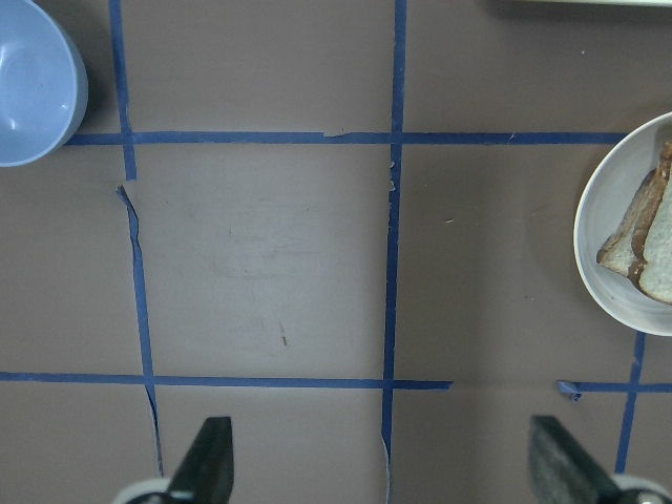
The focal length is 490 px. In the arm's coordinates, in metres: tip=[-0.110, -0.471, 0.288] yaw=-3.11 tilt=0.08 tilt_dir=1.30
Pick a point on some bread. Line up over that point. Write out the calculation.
Bread: at (637, 251)
Where the gripper would land: (361, 252)
Gap right in the picture ~ 0.241 m
Gap up in the picture ~ 0.002 m
Picture right, in the arm's axes = (cos(yaw), sin(yaw)) = (cos(-3.11), sin(-3.11)) = (-1.000, -0.032)
Picture up, in the arm's axes = (-sin(yaw), cos(yaw)) = (0.032, -1.000)
Move = gap right * picture right + gap up * picture up = 0.241 * (-1.000, -0.032) + 0.002 * (0.032, -1.000) = (-0.241, -0.010) m
Target = tip + move = (-0.110, -0.471) + (-0.241, -0.010) = (-0.351, -0.481) m
Length of the move = sqrt((-0.241)**2 + (-0.010)**2) = 0.241 m
Already lined up (within 0.02 m)? 0.241 >= 0.02, so no
